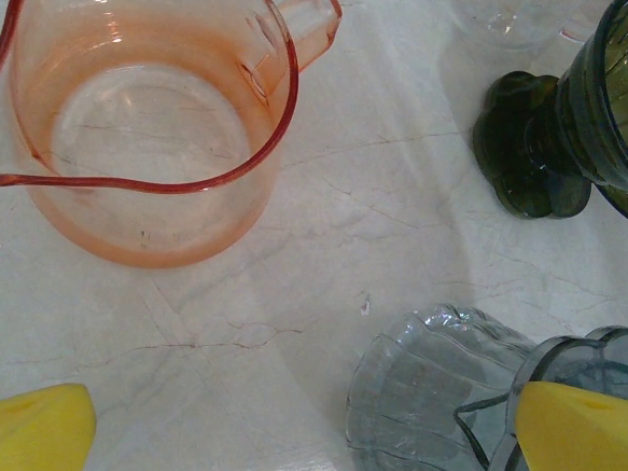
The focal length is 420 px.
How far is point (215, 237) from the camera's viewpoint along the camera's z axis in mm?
194

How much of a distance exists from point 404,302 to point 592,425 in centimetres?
15.8

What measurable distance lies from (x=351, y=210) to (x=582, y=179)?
0.154 m

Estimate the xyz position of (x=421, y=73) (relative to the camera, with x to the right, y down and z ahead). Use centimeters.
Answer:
(6.3, -9.5, 25.3)

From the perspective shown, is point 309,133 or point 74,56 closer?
point 74,56

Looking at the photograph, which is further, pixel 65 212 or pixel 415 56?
pixel 415 56

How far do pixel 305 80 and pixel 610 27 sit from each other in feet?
0.454

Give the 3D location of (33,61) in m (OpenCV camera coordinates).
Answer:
(-0.115, -0.071, 0.170)

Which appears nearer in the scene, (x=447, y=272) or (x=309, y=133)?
(x=309, y=133)

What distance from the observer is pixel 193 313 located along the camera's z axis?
0.188 m

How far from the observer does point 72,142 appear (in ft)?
0.584

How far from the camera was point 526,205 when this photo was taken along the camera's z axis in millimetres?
256

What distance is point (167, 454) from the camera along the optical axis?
176 millimetres

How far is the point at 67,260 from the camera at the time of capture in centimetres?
17.2

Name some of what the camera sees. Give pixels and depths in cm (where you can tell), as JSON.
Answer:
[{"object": "green dripper", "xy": [566, 127], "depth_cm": 21.0}, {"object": "ribbed dripper", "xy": [436, 407], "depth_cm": 16.0}, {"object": "orange transparent pitcher", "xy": [147, 127]}]

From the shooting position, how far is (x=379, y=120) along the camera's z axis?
23.8cm

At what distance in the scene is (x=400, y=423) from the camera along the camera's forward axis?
0.171m

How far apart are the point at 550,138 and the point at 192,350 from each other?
0.216m
